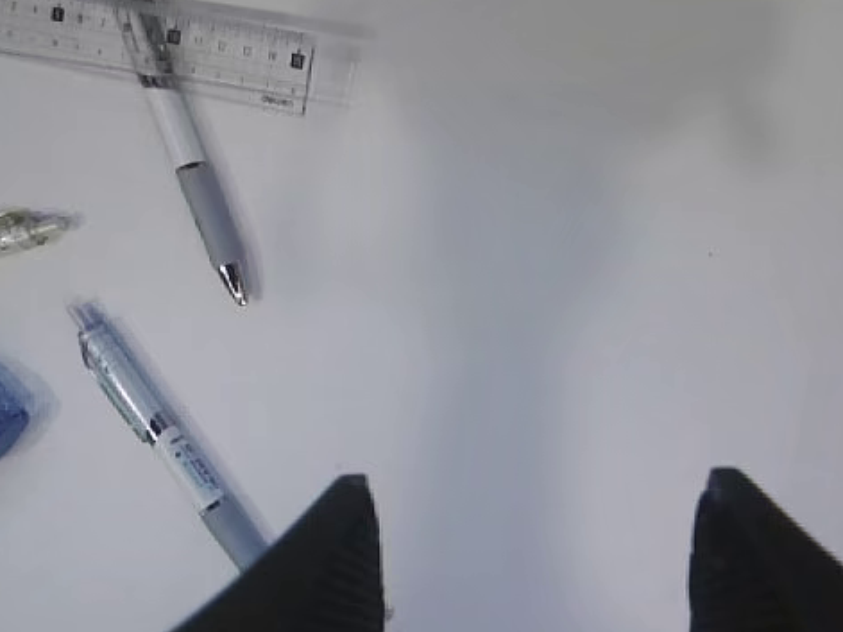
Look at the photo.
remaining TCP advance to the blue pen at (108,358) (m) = 0.207
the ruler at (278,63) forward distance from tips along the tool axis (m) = 0.229
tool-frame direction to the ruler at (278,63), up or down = up
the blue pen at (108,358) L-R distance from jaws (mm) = 159 to the left
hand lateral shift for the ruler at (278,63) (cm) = 8.6 to the left
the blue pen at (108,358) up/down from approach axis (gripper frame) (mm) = 84 down
